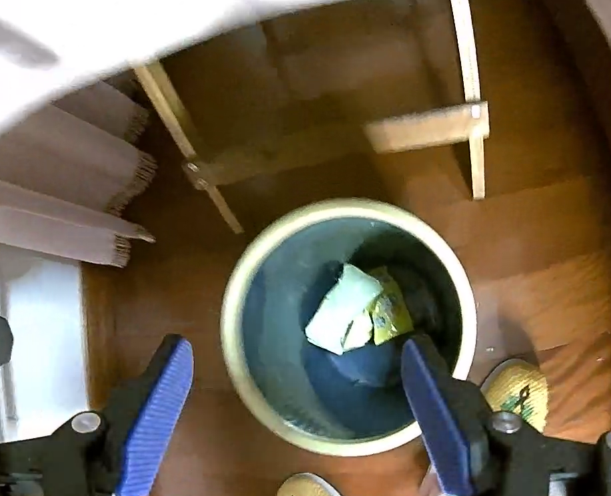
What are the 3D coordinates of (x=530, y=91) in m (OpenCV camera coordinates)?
(0.359, -0.245, 0.550)

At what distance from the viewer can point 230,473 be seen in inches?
24.23

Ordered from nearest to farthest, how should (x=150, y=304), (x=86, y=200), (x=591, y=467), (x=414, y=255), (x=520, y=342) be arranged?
(x=591, y=467) < (x=414, y=255) < (x=520, y=342) < (x=86, y=200) < (x=150, y=304)

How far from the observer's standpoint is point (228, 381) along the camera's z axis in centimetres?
64.1

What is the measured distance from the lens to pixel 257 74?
0.731m

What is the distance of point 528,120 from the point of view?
545 mm

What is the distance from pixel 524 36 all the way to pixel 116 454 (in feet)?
2.492

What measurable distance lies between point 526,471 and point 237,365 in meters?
0.347

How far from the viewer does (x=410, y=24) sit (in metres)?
0.649

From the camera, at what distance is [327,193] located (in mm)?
632

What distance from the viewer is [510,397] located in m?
0.457

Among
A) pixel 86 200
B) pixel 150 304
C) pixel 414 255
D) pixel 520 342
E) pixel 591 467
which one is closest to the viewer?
pixel 591 467

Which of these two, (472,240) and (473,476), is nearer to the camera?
(473,476)

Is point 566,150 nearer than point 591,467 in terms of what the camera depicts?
No

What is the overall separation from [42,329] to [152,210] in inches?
12.00

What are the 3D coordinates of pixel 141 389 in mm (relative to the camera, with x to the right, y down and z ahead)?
(-41, 36, 93)

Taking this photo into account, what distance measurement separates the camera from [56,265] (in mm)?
635

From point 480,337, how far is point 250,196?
0.422 meters

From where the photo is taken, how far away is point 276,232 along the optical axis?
1.271 ft

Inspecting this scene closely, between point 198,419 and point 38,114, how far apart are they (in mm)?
558

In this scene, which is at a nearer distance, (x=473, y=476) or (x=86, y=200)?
(x=473, y=476)

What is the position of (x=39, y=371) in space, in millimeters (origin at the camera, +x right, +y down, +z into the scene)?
(-435, 208, 551)

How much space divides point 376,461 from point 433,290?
27.2cm
